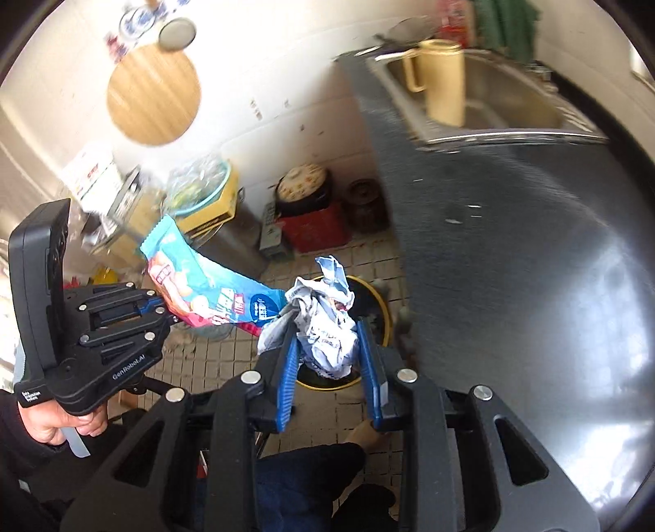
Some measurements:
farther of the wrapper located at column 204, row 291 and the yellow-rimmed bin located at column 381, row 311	the yellow-rimmed bin
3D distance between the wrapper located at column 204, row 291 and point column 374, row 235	41.9 inches
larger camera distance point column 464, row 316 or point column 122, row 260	point column 122, row 260
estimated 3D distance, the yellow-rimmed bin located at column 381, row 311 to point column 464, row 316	12.4 inches
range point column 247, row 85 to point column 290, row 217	22.8 inches
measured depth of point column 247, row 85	28.4 inches
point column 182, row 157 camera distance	37.3 inches
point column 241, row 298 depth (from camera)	7.3 inches
